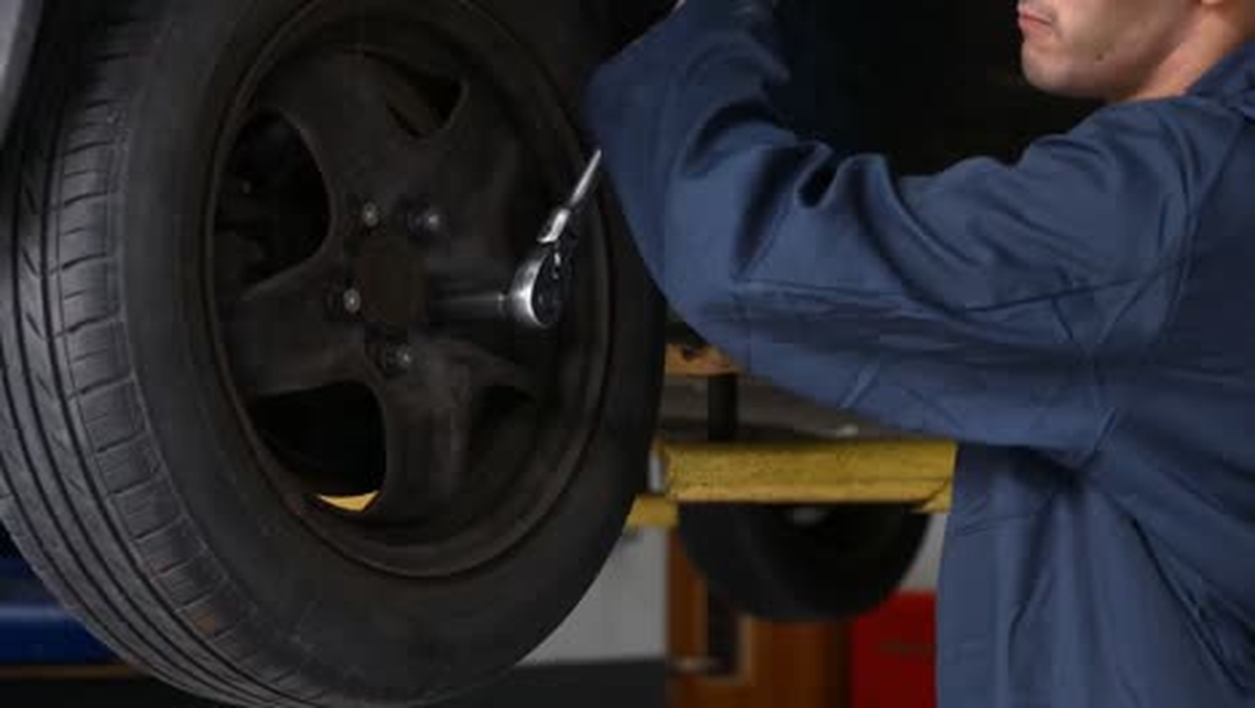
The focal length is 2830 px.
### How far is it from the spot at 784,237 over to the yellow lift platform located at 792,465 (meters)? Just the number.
1.27

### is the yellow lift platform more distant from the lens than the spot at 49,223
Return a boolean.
true

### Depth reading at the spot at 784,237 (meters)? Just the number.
2.55

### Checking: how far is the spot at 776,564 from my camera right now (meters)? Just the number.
4.66

